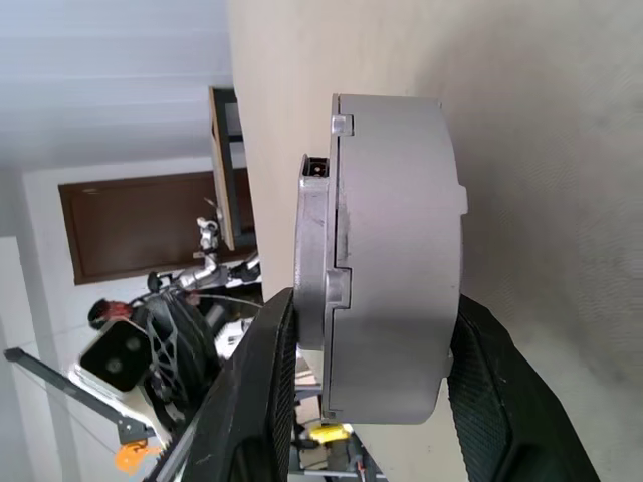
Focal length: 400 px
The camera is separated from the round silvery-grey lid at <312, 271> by 86 mm.
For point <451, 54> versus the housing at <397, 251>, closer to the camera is the housing at <397, 251>.
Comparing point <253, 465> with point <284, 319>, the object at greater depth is point <284, 319>.
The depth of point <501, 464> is 63 mm.
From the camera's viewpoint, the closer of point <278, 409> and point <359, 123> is point <278, 409>.
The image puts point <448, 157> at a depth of 79 mm.
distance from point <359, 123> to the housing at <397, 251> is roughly 32 mm
